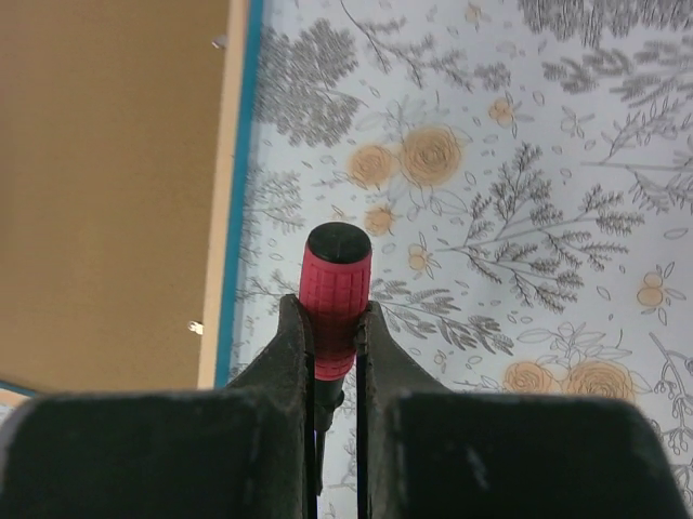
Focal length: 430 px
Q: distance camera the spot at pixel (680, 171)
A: 9.5 in
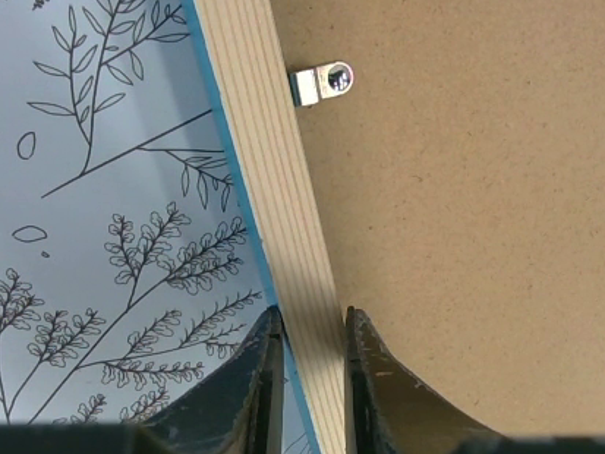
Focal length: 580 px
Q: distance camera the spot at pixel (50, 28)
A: 4.9 in
